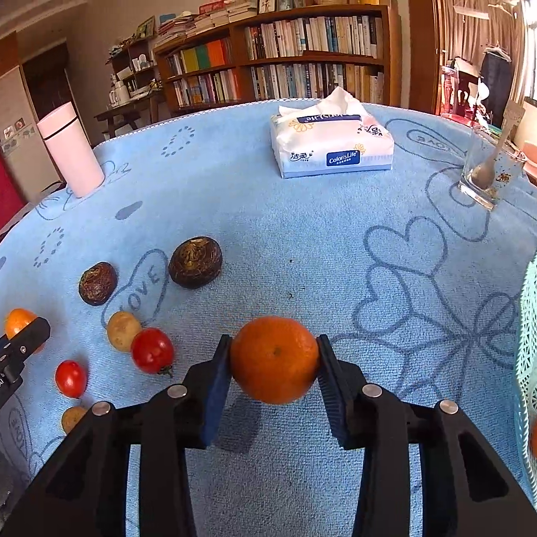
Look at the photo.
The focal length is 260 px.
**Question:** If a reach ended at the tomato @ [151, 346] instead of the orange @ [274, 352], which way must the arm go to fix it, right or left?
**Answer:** Right.

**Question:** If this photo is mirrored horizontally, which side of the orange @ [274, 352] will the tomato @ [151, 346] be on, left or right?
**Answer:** Right.

